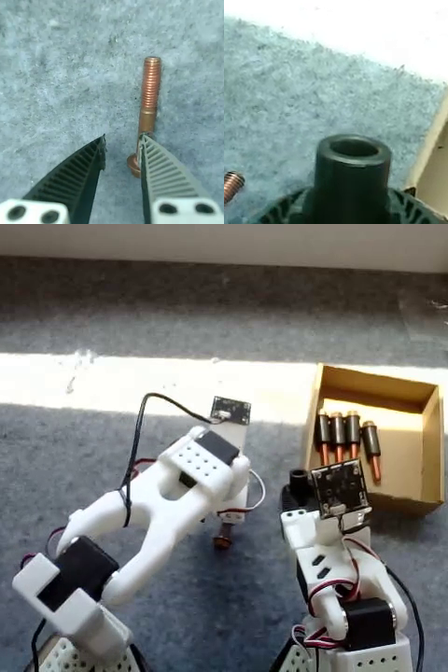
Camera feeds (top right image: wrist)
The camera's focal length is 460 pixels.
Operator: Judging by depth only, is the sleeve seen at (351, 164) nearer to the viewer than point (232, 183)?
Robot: yes
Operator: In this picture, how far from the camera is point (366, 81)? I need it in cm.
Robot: Somewhere near 24.9 centimetres.
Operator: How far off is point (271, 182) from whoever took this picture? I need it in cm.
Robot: 21.7 centimetres, roughly.
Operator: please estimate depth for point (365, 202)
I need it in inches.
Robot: The camera is 4.3 inches from point (365, 202).
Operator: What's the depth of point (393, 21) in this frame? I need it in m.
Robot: I'd say 0.273 metres.
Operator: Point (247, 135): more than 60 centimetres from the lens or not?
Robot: no
